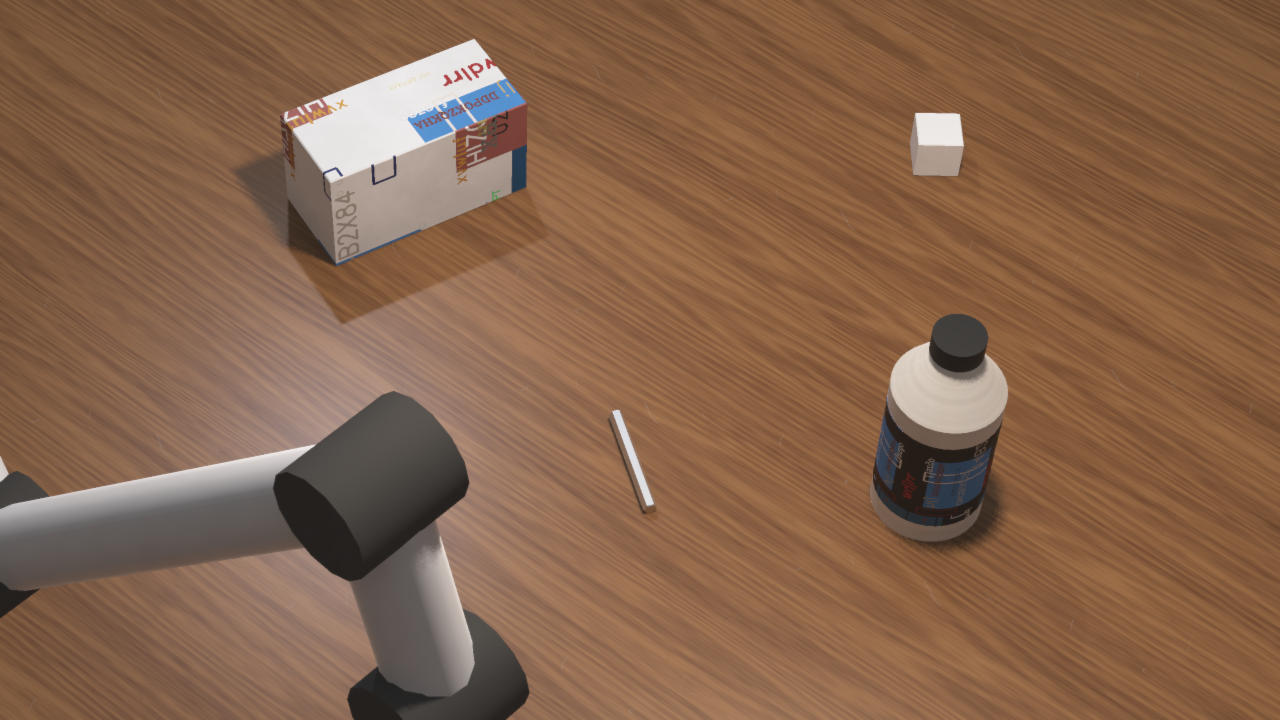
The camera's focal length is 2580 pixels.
From the camera, how far is the box seen at x=405, y=151? A rough figure will do. Say it as you would aloud.
five feet

For the cube seen at x=936, y=144 and the bottle seen at x=939, y=433, whose distance to the camera is larger?
the cube

I need to know: is point x=932, y=465 nearer the camera than point x=302, y=505 is? (yes/no)
no

Tell me if point x=183, y=462 is nearer to the camera than 7 feet. (yes/no)
yes

please estimate depth for point x=481, y=196
A rough figure will do. Say it as you would aloud.
five feet

Please tell me the depth of point x=295, y=561 as seen from the camera. A rough figure will do. Say it as you would aloud.
five feet

What is the distance between the camera and point x=381, y=146? A rough figure will do. Say it as you would aloud.
five feet

